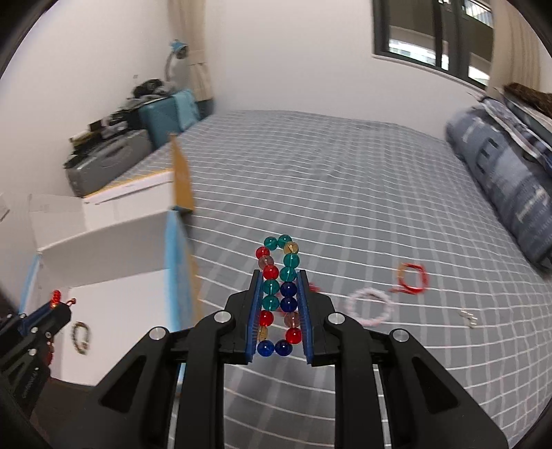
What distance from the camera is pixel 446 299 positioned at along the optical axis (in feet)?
0.887

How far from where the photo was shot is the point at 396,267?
0.340 metres

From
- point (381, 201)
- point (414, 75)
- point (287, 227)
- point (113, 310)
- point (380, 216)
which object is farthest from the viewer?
point (414, 75)

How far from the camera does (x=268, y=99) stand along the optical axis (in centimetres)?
107.8

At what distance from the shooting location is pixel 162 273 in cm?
32.7

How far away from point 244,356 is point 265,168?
65.0 cm

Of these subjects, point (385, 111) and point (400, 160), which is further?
point (385, 111)

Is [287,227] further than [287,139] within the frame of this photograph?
No

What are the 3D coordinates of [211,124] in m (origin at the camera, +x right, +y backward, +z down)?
(-0.384, -1.030, -0.548)

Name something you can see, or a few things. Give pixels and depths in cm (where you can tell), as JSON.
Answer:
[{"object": "red-and-gold bracelet", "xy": [412, 277]}, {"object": "pink bead ring", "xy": [369, 307]}, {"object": "grey checked bedsheet", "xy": [310, 172], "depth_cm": 64.4}, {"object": "rolled blue quilt", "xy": [500, 186]}]

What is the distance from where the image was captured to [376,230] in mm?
425

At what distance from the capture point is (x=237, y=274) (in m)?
0.338

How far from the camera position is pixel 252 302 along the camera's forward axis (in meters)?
0.087

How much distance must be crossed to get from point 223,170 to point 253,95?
722 mm

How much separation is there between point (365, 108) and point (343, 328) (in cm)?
116.9

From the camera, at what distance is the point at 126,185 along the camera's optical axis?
1.426ft

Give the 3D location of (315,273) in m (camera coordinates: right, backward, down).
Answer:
(0.055, -0.340, 0.079)

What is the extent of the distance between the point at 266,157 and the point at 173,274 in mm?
614
